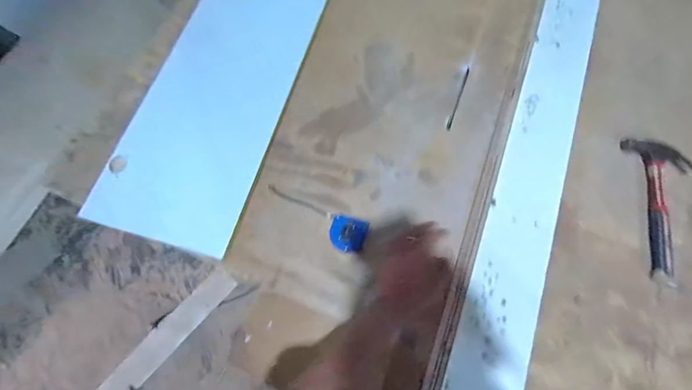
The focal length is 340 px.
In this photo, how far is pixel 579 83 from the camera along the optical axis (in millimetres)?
716

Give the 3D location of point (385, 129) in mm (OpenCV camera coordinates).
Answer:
(81, -135, 704)

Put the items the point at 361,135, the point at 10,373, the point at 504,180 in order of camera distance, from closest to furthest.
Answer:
the point at 504,180 → the point at 361,135 → the point at 10,373

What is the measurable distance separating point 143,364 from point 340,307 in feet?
3.834

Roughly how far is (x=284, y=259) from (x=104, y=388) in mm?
1204

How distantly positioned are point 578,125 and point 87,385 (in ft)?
6.298

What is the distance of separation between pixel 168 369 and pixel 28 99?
1.487 meters

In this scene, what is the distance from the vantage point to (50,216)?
1529mm

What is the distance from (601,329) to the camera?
569 mm

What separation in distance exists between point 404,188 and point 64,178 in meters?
0.661

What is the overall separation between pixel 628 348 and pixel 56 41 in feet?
8.399

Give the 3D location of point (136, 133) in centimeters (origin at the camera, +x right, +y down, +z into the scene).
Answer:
(-43.0, -12.7, 69.9)

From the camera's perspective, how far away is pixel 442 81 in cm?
74.0

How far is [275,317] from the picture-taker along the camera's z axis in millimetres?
599

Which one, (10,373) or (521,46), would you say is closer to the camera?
(521,46)

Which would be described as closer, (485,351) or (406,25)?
(485,351)

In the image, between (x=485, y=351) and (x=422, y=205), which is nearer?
(x=485, y=351)

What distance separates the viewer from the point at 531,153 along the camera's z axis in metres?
0.658

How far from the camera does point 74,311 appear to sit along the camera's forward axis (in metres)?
1.394

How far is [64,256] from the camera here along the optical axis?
57.62 inches

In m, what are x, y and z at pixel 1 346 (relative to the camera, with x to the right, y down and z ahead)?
(-1.336, 0.587, 1.321)

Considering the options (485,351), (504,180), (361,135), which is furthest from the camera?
(361,135)

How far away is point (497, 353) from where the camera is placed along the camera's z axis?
550 mm
